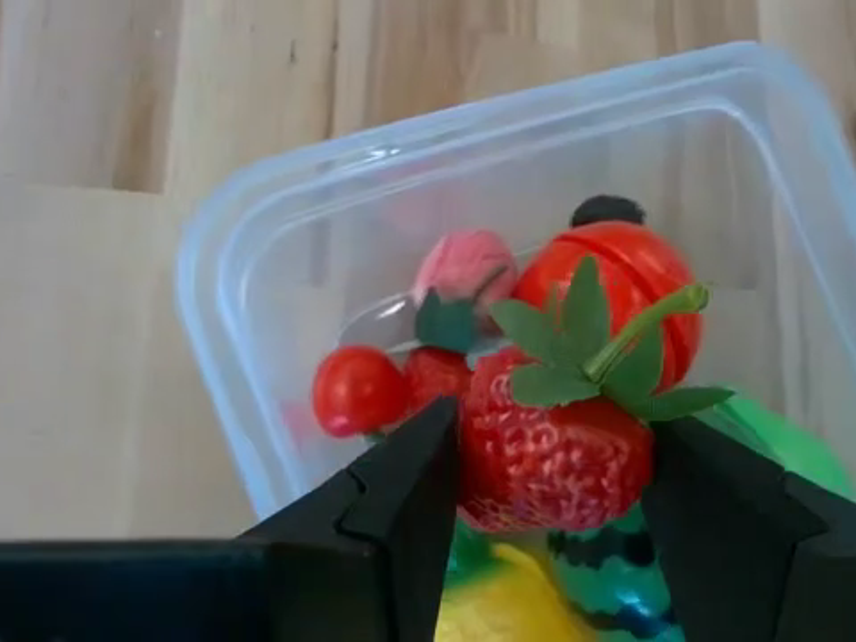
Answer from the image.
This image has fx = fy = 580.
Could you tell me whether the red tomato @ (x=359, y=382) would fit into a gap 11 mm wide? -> no
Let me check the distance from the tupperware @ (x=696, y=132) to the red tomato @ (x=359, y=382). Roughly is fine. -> about 168 mm
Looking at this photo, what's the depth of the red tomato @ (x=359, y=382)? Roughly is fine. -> about 154 mm
